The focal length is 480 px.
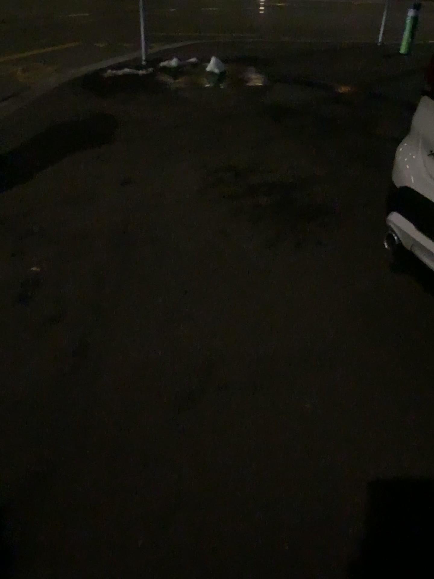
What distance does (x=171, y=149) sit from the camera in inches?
152

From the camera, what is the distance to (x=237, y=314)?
6.93 feet

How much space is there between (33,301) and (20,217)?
2.83 feet

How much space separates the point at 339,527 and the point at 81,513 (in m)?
0.71

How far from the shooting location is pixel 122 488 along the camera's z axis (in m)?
1.40

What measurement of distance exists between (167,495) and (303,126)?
391 cm

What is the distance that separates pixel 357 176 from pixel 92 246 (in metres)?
2.08

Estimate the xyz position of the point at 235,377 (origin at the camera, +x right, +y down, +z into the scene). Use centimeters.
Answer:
(7, 35, 180)

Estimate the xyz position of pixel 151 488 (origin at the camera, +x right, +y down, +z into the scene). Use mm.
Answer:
(-188, 597, 1409)

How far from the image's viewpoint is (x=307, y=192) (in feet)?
10.8

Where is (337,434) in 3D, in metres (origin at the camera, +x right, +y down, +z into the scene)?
(0.40, 0.50, 1.61)

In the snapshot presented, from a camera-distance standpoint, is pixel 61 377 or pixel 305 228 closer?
pixel 61 377

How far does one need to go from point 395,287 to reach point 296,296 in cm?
52

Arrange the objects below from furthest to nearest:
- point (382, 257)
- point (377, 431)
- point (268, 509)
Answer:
point (382, 257) → point (377, 431) → point (268, 509)

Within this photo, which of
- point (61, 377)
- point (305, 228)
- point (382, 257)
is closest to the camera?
point (61, 377)

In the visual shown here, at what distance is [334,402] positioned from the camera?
5.66 feet

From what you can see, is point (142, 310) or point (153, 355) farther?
point (142, 310)

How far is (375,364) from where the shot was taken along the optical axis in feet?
6.23

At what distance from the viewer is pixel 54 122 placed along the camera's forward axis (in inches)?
170

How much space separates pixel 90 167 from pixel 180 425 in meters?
2.39

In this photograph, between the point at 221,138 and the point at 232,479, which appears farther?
the point at 221,138

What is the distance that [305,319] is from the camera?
83.7 inches

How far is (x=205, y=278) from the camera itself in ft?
7.67
